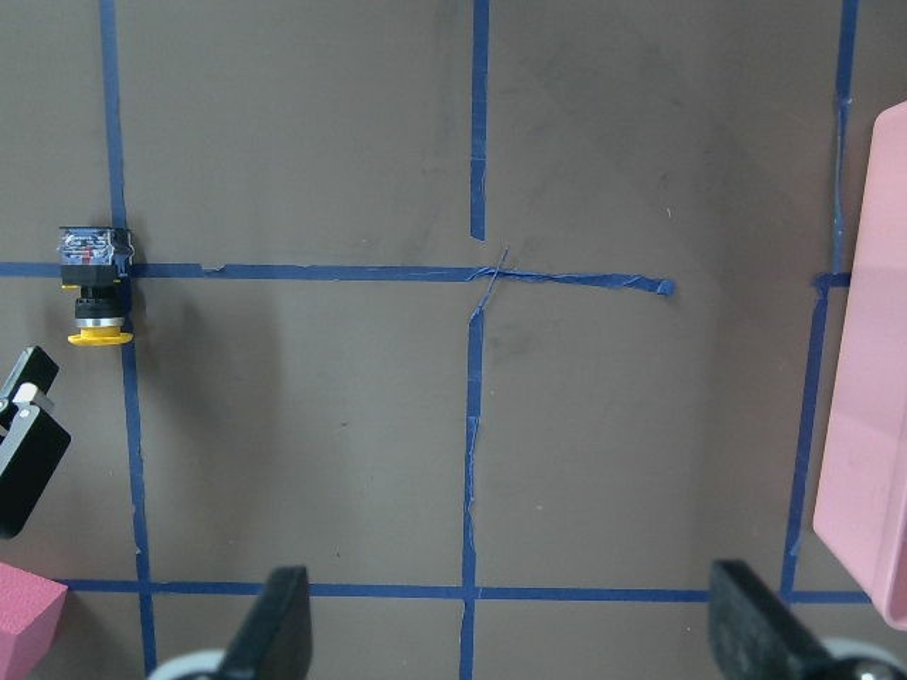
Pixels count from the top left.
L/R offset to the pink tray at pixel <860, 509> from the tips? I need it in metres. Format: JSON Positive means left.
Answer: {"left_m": -0.241}
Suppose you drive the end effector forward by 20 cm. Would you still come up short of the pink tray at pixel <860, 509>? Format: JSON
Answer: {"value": true}
